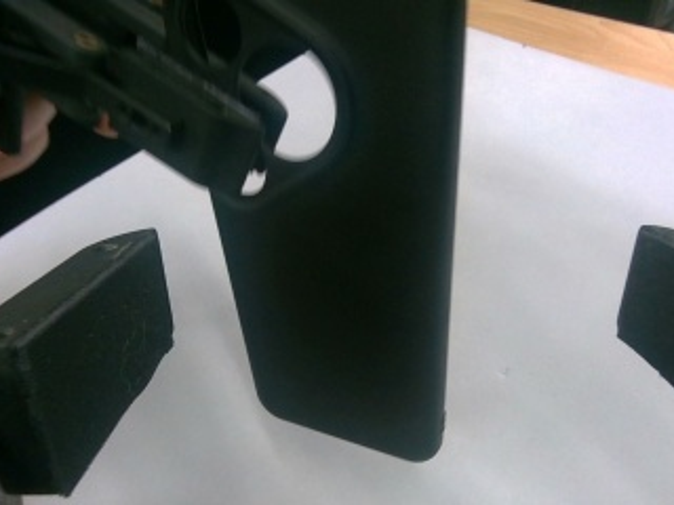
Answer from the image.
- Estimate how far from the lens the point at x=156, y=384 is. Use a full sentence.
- The point at x=156, y=384 appears at a camera distance of 0.290 m.
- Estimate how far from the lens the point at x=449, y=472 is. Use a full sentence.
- Seen from the camera, the point at x=449, y=472 lies at a depth of 0.209 m.
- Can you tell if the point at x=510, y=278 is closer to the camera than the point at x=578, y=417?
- No.
